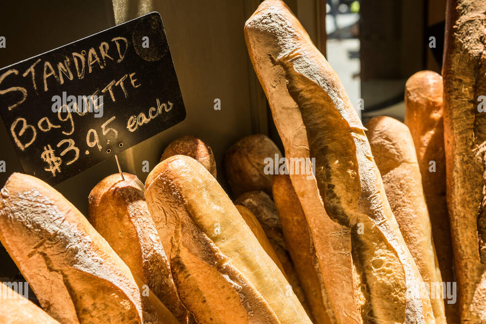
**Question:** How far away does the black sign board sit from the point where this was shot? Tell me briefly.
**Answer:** The range from the camera to the black sign board is 52.4 cm.

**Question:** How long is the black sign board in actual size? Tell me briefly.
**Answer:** Lengthwise, the black sign board comes in at around 14.7 cm.

